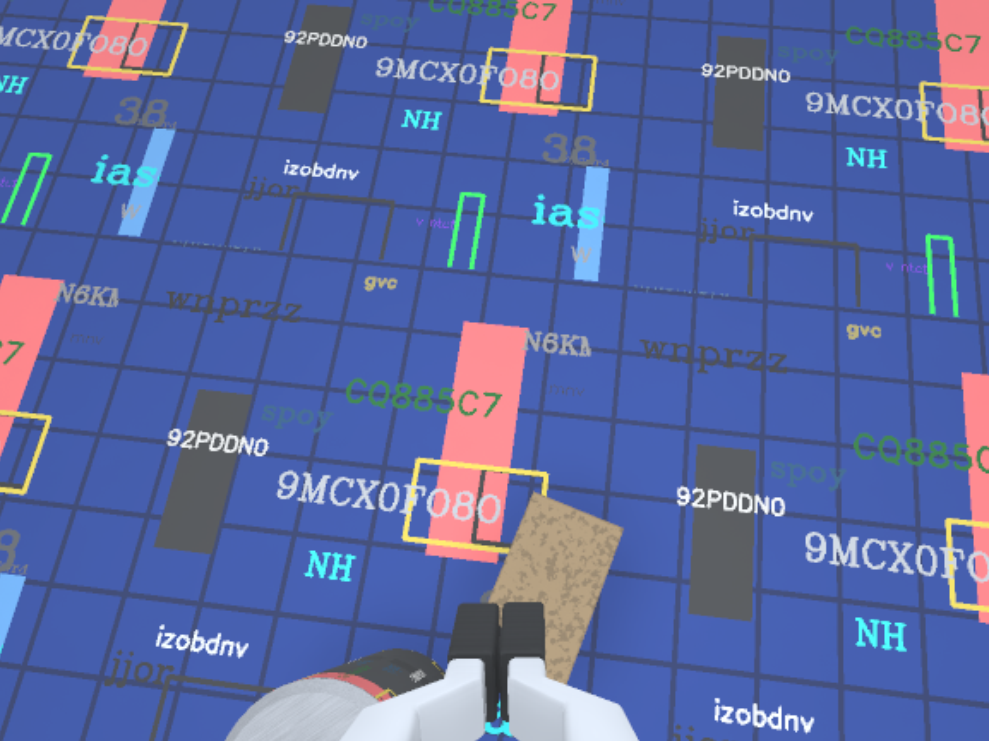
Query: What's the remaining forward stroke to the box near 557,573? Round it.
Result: 0.13 m.
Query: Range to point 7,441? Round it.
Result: 0.36 m.
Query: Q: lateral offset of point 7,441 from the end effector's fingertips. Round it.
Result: 0.30 m left.
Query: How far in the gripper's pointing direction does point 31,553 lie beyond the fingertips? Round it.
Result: 0.19 m.
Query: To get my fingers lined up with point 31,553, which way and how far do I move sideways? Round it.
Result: 0.27 m left.
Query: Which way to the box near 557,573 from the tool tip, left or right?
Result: Right.
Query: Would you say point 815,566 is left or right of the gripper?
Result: Right.
